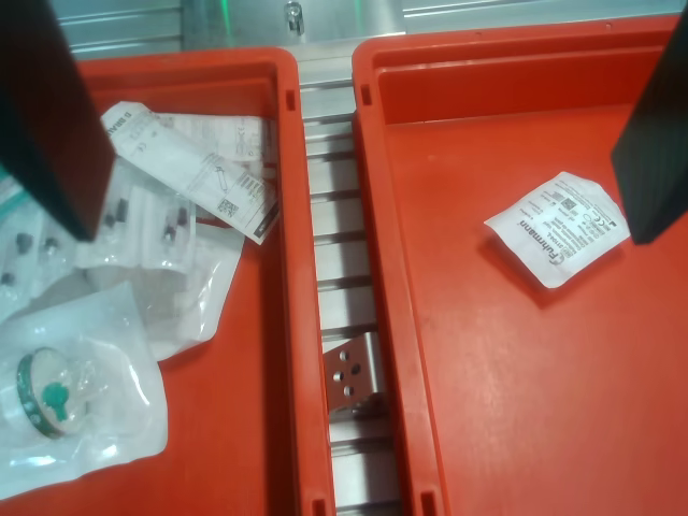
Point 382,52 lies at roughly 495 mm from the camera.
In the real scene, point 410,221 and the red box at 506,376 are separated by 138 mm, point to point.
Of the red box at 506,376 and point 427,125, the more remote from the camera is point 427,125.
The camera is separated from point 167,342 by 448 mm.
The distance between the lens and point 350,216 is 515 mm.
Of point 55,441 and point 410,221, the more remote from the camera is point 410,221.
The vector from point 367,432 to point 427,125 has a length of 265 mm.
